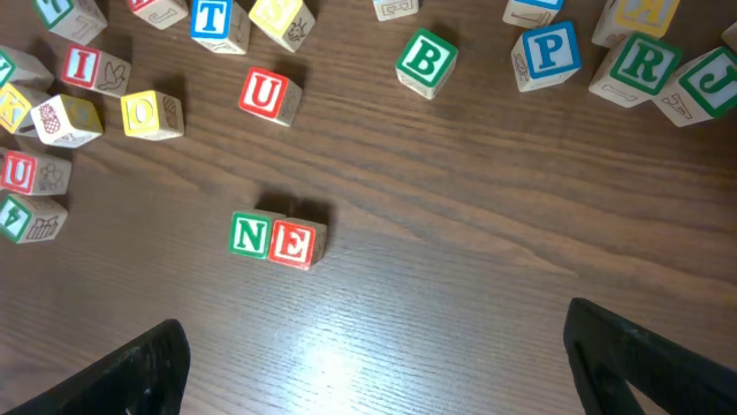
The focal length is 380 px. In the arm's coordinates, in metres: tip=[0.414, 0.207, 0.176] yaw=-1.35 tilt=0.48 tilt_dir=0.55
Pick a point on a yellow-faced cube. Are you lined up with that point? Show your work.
Yellow-faced cube: at (152, 108)
Where the gripper would land: (408, 260)
Gap right in the image: about -0.185 m
Gap up in the image: about 0.110 m
Image right, in the arm's axes = (cos(yaw), sin(yaw)) = (cos(-1.35), sin(-1.35)) = (0.219, -0.976)
Image up, in the arm's axes = (-sin(yaw), cos(yaw)) = (0.976, 0.219)
Move = gap right * image right + gap up * image up = -0.185 * (0.219, -0.976) + 0.110 * (0.976, 0.219) = (0.067, 0.205) m
Target = tip + move = (0.414, 0.207) + (0.067, 0.205) = (0.481, 0.412) m
Length of the move = sqrt(0.067^2 + 0.205^2) = 0.216 m
Lined up (within 0.02 m)? 0.216 >= 0.02, so no
